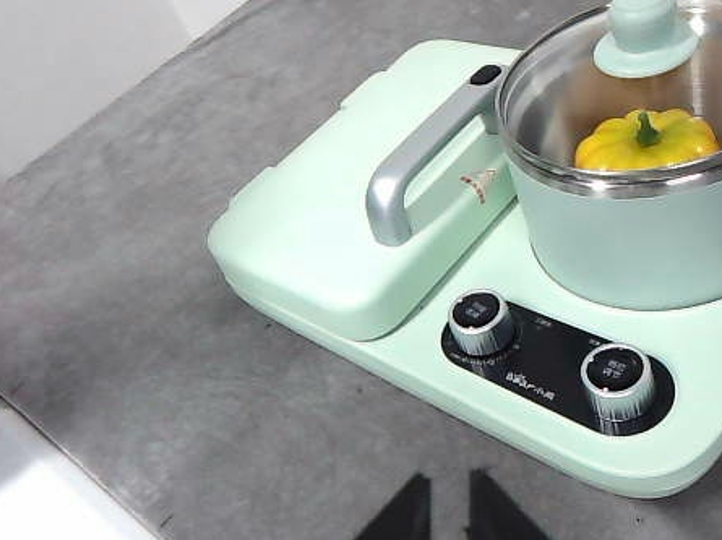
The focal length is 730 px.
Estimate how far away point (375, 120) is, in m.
0.523
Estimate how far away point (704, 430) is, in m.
0.336
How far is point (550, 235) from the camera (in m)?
0.390
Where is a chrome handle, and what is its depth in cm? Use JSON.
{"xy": [471, 101], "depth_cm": 43.5}
